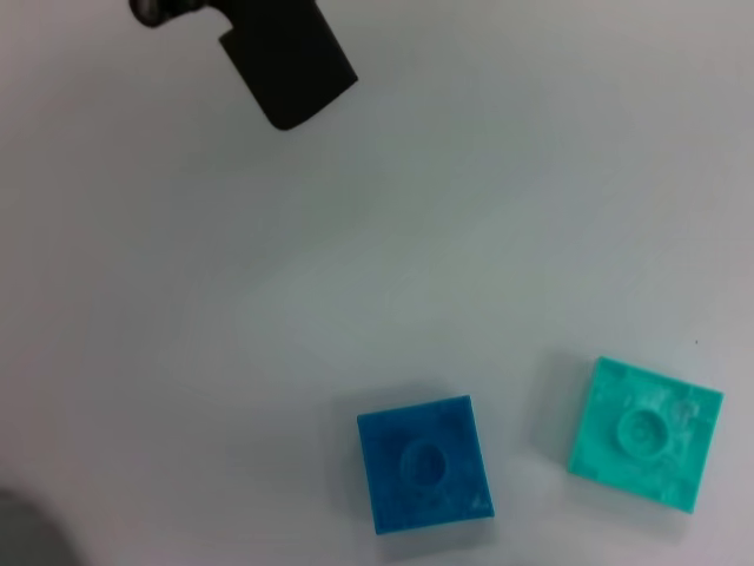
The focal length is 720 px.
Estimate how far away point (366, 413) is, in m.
0.199
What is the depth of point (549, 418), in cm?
20.0
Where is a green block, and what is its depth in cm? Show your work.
Pixel: (648, 423)
Edge pixels: (628, 490), (662, 376)
Apparent size = √((662 − 628)² + (490 − 376)²) = 119 px
Real size ≈ 3.1 cm
Distance from the camera = focal length × real size / apparent size = 720 × 3.1 / 119 = 18.8 cm
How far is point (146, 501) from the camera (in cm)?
21.2
